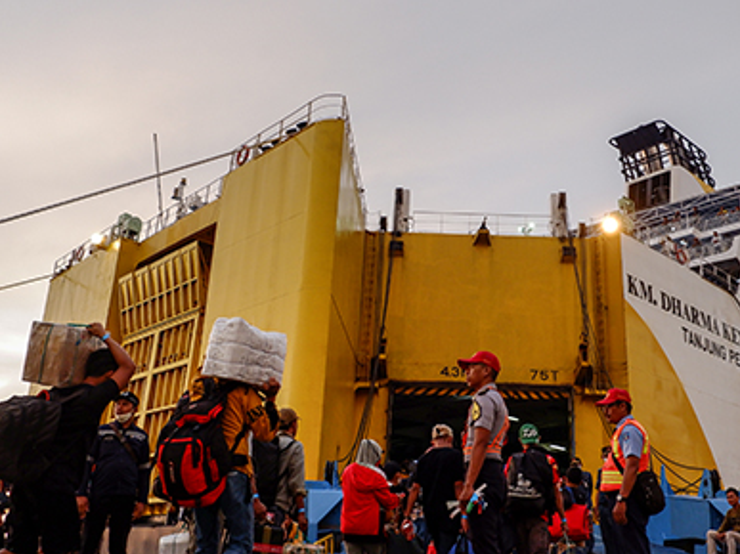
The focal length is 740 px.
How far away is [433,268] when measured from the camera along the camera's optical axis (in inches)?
574

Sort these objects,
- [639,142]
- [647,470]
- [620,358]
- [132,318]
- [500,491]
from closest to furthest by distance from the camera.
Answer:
1. [500,491]
2. [647,470]
3. [620,358]
4. [132,318]
5. [639,142]

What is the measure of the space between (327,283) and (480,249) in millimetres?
4437

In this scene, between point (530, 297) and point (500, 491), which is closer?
point (500, 491)

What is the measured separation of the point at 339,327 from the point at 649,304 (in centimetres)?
630

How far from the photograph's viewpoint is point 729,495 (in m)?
8.85

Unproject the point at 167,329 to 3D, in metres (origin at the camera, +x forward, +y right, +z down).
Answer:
(14.92, -3.99, 1.05)

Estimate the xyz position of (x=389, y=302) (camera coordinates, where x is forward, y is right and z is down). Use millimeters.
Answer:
(14399, 385, 510)

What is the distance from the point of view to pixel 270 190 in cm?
1278

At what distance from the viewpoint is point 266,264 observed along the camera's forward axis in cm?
1216

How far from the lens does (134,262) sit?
17031mm

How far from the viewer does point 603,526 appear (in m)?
4.76

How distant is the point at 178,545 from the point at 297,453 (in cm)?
139

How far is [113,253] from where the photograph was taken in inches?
676

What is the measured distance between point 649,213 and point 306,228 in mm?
15370

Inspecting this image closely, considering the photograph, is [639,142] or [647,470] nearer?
[647,470]

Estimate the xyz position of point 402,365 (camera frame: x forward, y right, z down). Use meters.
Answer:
(14.04, 0.63, 1.70)

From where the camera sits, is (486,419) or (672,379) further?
(672,379)

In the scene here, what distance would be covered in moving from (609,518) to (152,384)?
11702 mm

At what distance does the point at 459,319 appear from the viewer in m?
14.2

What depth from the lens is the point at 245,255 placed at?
12777 mm

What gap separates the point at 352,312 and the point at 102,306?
6.77 m

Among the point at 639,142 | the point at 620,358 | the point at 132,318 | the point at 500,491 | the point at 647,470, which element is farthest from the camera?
the point at 639,142
